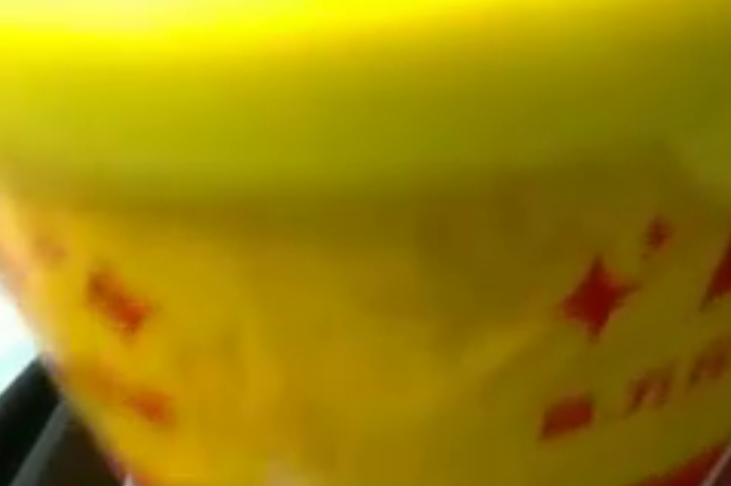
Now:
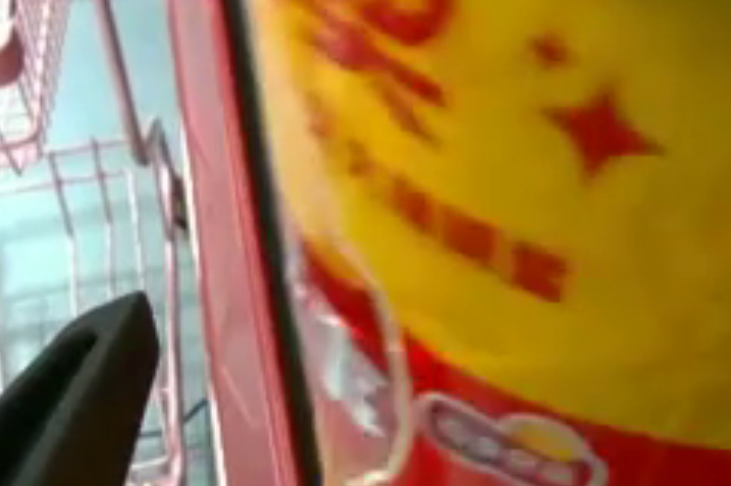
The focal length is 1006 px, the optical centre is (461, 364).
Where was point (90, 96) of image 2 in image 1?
hidden
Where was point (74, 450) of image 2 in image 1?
on the gripper
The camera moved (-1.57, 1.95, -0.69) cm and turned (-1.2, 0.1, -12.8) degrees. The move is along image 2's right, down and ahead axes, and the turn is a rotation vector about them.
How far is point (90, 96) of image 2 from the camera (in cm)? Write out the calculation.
Same point in image 1: hidden, so can't triangulate
Depth: about 147.5 cm
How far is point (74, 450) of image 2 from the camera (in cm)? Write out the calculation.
Same point in image 1: it moves with the camera, so can't triangulate
Depth: about 9.8 cm
